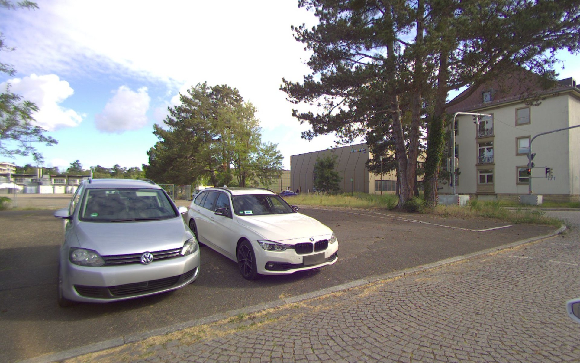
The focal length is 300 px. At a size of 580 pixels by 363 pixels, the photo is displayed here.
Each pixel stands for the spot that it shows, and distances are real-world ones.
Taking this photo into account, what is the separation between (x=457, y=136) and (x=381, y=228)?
39.1 m

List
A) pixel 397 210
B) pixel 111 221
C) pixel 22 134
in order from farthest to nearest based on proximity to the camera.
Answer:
pixel 397 210 > pixel 22 134 > pixel 111 221

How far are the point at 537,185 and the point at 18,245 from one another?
4485cm

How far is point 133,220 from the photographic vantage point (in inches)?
170

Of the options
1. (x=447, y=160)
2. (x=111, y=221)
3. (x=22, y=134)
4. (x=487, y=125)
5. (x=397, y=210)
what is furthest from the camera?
(x=487, y=125)

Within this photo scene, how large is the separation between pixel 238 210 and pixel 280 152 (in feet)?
126

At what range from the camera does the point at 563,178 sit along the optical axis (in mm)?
32903

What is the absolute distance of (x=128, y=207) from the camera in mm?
5595

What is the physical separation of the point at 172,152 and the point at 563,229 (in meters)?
42.5

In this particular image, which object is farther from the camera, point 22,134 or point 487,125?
point 487,125

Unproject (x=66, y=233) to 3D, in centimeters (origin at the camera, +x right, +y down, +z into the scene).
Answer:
(-289, 61, 382)

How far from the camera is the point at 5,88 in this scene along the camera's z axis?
1202 cm

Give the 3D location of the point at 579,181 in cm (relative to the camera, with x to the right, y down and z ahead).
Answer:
(3422, -29, 3544)

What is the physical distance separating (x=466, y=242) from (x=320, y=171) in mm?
38694

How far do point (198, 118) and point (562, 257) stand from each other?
46.3 m

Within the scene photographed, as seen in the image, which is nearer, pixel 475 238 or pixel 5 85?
pixel 475 238

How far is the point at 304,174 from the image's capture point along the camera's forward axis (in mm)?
73544

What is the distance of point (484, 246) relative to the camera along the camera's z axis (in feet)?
25.5

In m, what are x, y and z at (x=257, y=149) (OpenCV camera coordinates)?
(-5.24, -4.89, 44.39)

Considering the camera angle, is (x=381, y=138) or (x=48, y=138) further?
(x=381, y=138)

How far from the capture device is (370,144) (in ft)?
156

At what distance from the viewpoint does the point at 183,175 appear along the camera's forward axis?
1746 inches

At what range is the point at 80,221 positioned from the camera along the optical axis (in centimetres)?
405
